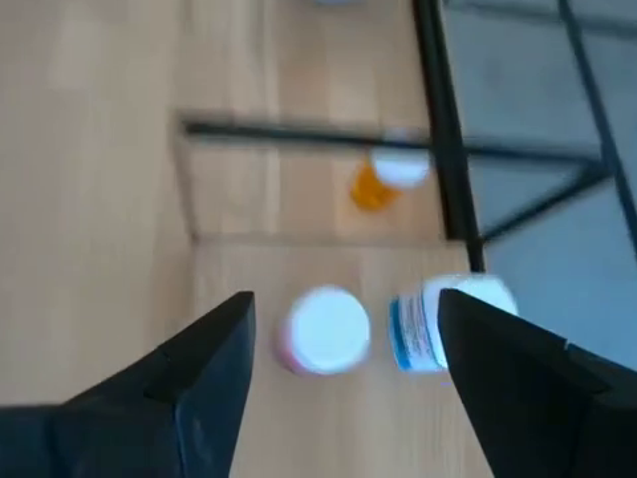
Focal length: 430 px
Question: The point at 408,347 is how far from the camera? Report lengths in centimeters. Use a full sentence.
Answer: The depth of the point at 408,347 is 26.7 centimeters.

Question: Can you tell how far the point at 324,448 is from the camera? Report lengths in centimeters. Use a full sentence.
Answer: The point at 324,448 is at a depth of 24.9 centimeters.

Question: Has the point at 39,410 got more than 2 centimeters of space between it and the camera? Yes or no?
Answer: yes

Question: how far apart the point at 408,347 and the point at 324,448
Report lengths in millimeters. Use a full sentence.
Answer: The real-world distance between the point at 408,347 and the point at 324,448 is approximately 77 millimeters.

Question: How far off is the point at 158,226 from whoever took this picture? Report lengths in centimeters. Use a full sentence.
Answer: The point at 158,226 has a depth from the camera of 32.0 centimeters.

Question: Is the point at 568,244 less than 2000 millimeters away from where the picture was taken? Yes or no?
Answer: yes

